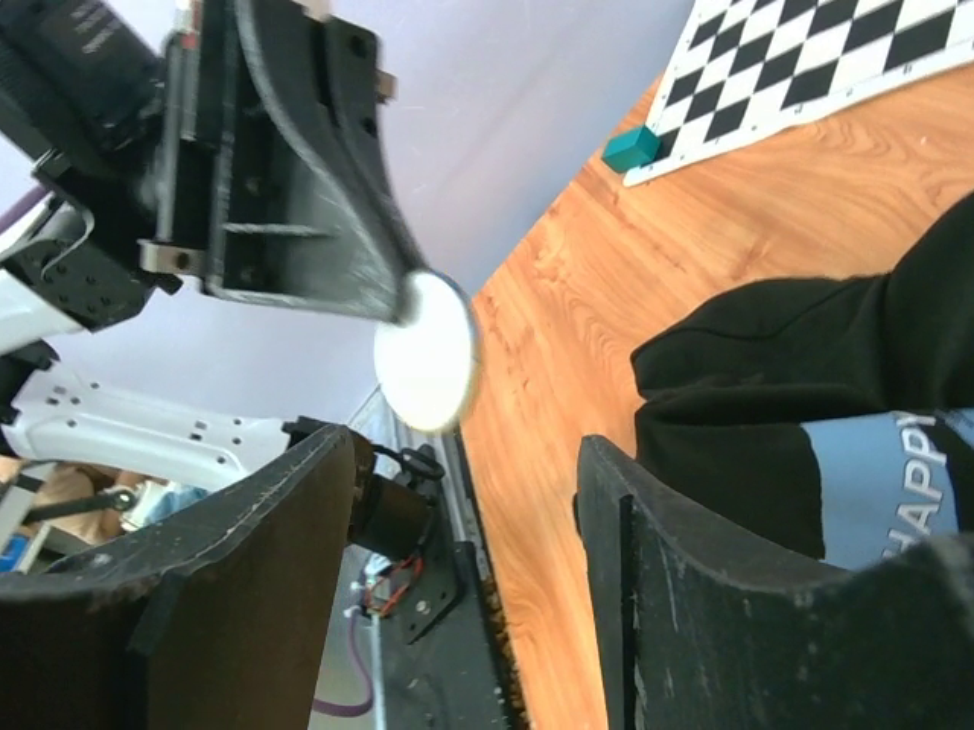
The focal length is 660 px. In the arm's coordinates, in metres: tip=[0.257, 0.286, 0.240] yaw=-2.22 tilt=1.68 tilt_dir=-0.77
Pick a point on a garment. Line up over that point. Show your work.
Garment: at (915, 457)
Going straight down, the gripper lands at: (910, 706)
Gap right in the picture: about 0.062 m
Gap up in the picture: about 0.028 m
Picture right, in the arm's axes = (cos(yaw), sin(yaw)) = (cos(-2.22), sin(-2.22)) = (-0.605, -0.797)
Picture up, in the arm's axes = (-sin(yaw), cos(yaw)) = (0.797, -0.605)
Move = gap right * picture right + gap up * picture up = 0.062 * (-0.605, -0.797) + 0.028 * (0.797, -0.605) = (-0.015, -0.066) m
Goal = tip + move = (0.257, 0.286) + (-0.015, -0.066) = (0.242, 0.220) m
Length of the move = sqrt((-0.015)^2 + (-0.066)^2) = 0.068 m
Already lined up (within 0.02 m)? 0.068 >= 0.02, so no
